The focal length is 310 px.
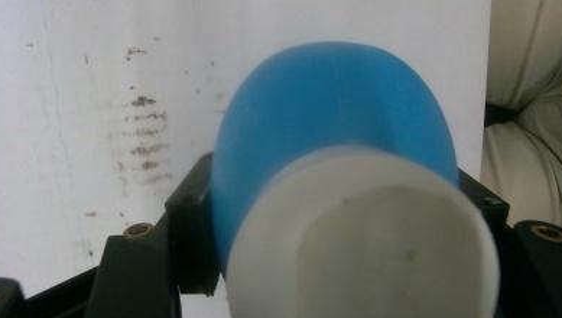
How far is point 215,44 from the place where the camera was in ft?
0.70

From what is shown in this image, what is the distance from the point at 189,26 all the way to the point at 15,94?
134 mm

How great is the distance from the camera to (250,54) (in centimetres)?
21.3

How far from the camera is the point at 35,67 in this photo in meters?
0.22

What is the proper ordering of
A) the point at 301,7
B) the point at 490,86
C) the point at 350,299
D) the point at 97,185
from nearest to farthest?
the point at 350,299 < the point at 301,7 < the point at 97,185 < the point at 490,86

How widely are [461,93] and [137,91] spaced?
224 millimetres

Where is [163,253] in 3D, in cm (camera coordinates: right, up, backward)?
(-2.5, -2.0, -6.8)

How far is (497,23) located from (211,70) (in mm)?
305

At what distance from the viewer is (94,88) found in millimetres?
220

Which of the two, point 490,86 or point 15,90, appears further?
point 490,86

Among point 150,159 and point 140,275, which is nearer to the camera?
point 140,275

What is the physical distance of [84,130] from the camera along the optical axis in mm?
225

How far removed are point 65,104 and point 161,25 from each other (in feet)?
0.29

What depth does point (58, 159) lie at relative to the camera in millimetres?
230

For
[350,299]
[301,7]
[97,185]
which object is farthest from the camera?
[97,185]

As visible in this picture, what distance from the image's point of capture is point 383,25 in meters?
0.21

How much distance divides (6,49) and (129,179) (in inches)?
4.74

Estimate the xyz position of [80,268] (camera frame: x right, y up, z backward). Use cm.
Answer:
(-15.5, -8.4, -24.3)

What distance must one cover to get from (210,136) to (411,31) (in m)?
0.15

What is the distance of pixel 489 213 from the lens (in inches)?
3.01

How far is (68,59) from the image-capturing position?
8.58 inches

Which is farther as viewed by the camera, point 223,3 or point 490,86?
point 490,86

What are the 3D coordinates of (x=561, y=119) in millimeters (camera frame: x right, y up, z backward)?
(308, 44, -334)
